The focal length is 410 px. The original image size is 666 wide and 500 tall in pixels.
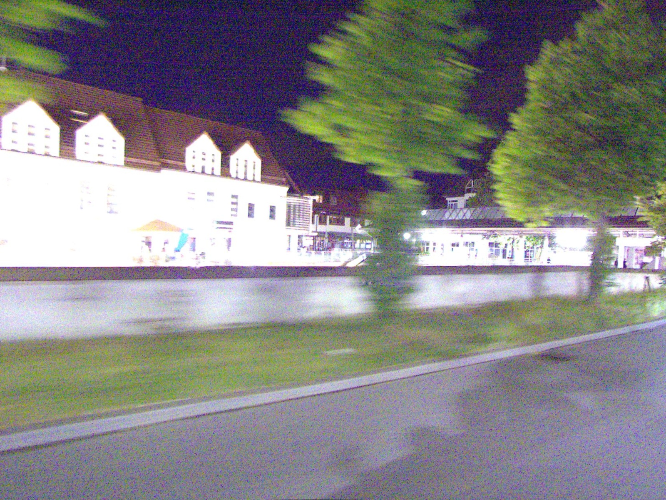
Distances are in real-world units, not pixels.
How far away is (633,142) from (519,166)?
105 inches

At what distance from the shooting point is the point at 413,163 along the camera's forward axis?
6.10 m

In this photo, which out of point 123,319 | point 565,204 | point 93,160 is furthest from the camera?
point 93,160

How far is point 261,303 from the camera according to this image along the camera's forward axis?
22.9ft

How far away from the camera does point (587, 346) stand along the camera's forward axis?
22.6 ft

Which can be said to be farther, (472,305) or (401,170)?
(472,305)

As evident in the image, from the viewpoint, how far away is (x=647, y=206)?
15445 millimetres

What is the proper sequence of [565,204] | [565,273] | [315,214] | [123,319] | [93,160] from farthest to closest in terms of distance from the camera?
[315,214]
[93,160]
[565,273]
[565,204]
[123,319]

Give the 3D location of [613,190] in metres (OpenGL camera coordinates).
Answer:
(6.72, 1.36, -10.06)

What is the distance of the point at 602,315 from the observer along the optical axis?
9221 millimetres

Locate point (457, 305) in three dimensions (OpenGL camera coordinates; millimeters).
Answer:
(2941, -1268, -9839)

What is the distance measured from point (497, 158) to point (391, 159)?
6.57 metres

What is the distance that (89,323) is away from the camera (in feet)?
18.3

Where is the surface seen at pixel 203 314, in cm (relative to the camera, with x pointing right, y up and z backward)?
(-206, -98, -645)

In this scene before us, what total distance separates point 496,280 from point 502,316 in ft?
8.07

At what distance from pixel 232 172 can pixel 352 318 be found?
30.9 metres

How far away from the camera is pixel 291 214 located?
40.7m

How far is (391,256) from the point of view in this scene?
632cm

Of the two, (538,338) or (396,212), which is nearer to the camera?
(396,212)

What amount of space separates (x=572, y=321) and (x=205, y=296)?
24.1ft

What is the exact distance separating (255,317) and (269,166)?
115ft

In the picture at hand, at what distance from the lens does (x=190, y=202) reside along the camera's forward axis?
1354 inches

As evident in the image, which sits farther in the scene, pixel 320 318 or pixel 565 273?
pixel 565 273
